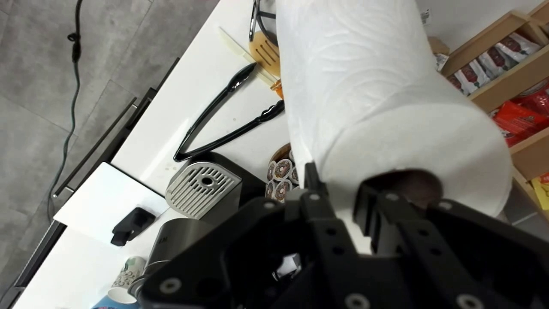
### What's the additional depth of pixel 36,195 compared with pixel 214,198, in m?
1.30 meters.

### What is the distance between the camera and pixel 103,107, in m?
It's roughly 1.65 meters from the lens.

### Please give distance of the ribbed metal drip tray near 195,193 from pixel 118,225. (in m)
~0.29 meters

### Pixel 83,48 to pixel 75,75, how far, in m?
Around 0.16 meters.

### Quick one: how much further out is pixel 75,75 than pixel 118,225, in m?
0.67 meters.

